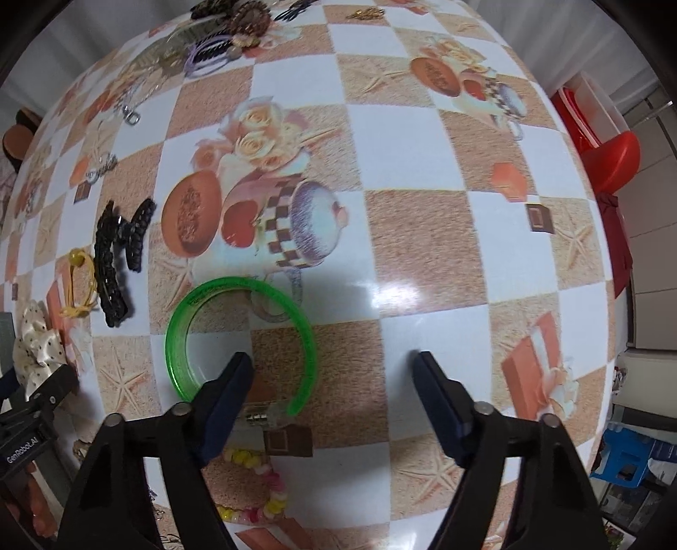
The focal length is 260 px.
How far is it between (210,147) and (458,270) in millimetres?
164

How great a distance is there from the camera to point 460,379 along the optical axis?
0.400 ft

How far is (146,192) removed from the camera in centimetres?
13.1

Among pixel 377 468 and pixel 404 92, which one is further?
pixel 404 92

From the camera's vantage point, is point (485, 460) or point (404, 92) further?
point (404, 92)

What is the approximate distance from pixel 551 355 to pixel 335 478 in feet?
0.51

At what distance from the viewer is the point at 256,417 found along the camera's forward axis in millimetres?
116

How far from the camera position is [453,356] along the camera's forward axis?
123 millimetres

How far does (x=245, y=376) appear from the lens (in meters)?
0.10

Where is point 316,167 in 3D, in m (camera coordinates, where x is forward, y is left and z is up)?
(0.132, 0.008, 0.066)

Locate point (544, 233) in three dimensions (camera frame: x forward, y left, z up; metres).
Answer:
(0.128, -0.142, 0.037)

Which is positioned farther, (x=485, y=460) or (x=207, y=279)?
(x=207, y=279)

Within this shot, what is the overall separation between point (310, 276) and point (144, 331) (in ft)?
0.34

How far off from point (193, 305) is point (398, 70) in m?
0.21

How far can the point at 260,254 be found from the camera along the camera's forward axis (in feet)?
0.42

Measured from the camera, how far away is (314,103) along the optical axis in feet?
0.45

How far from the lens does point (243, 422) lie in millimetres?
119
